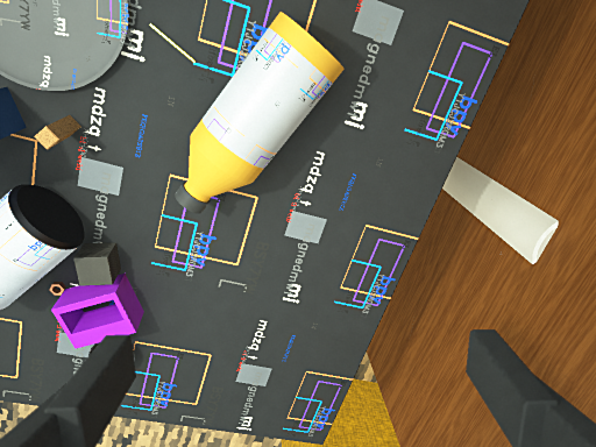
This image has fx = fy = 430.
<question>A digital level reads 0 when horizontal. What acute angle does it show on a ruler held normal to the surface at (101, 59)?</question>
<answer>66°</answer>
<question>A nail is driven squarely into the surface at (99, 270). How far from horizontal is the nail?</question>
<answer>90°</answer>
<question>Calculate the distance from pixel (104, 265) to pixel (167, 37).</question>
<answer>22.4 centimeters</answer>
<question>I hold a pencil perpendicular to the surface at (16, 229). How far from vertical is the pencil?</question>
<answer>15°</answer>
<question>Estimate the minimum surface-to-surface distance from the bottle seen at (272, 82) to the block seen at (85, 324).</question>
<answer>12.3 centimeters</answer>
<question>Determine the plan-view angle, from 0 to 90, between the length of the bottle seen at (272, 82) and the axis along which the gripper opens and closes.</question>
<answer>50°</answer>
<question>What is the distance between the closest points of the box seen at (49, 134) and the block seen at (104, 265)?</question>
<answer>11.3 centimeters</answer>
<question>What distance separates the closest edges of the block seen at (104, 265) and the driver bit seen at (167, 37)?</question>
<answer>20.1 centimeters</answer>
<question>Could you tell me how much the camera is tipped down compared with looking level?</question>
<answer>65°</answer>
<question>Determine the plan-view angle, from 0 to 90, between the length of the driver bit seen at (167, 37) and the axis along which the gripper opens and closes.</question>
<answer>42°</answer>
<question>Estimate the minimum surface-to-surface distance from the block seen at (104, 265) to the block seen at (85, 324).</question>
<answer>0.6 centimeters</answer>
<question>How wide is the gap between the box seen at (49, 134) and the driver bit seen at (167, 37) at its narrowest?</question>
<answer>11.0 centimeters</answer>
